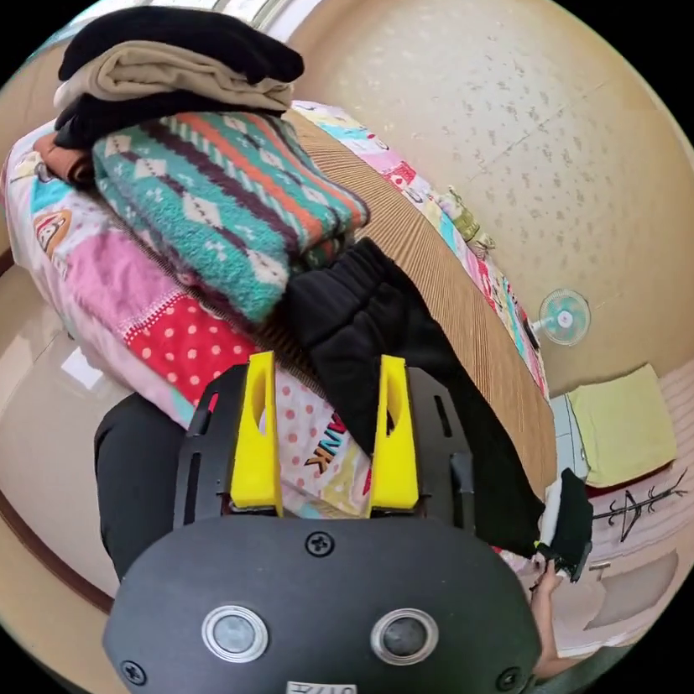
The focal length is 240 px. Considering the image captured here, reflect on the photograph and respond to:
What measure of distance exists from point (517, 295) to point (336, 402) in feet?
7.708

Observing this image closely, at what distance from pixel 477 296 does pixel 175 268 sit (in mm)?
1137

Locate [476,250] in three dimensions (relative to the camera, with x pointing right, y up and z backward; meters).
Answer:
(0.963, 0.720, -1.544)

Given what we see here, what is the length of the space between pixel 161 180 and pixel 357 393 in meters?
0.342

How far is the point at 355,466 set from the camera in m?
0.294

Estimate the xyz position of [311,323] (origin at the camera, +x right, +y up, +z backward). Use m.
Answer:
(-0.040, 0.027, -0.266)

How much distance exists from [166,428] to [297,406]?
161 mm

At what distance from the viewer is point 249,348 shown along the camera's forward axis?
0.268m

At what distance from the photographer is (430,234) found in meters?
0.948

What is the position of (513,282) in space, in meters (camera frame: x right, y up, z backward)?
(1.522, 0.603, -1.833)

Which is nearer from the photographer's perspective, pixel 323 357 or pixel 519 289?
pixel 323 357

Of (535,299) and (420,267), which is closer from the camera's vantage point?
(420,267)

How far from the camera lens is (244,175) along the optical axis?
256mm

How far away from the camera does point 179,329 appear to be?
228 mm

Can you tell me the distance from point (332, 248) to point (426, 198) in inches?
53.21

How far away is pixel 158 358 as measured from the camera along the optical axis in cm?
20.2

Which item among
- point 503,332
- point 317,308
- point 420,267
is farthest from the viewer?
point 503,332

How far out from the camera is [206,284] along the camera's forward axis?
0.197m

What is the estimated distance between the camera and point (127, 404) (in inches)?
7.80

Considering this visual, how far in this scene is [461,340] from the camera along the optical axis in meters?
0.693

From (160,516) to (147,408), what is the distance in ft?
0.422

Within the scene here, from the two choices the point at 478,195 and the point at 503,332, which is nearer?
the point at 503,332

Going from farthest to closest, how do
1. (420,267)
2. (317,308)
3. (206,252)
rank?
(420,267)
(317,308)
(206,252)
